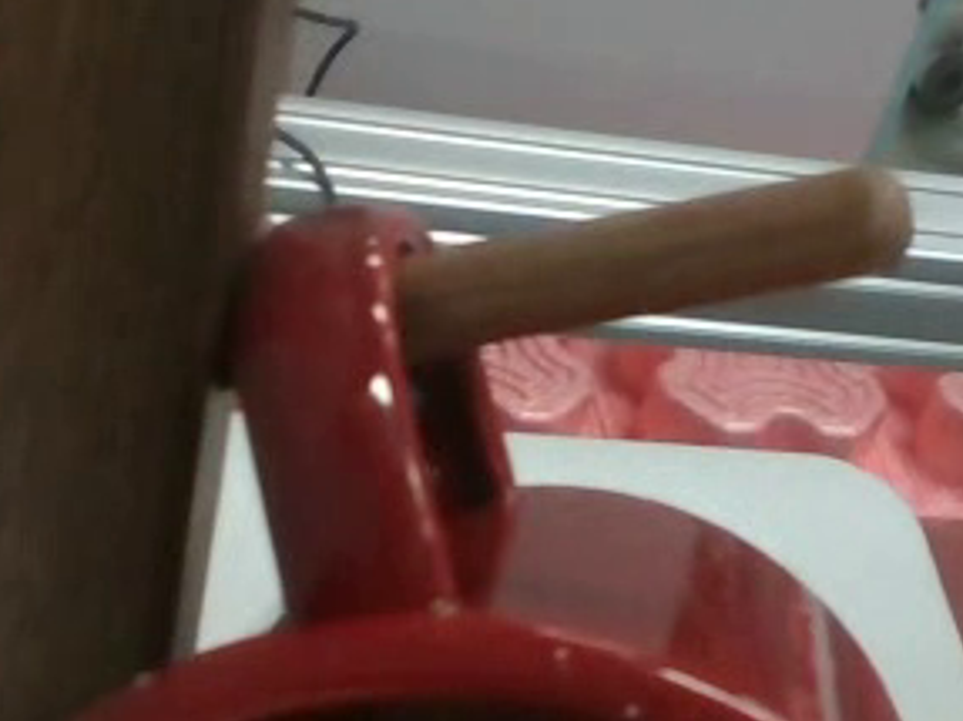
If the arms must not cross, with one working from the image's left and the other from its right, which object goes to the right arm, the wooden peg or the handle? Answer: the wooden peg
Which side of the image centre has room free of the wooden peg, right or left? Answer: left
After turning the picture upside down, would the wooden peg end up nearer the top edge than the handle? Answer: no
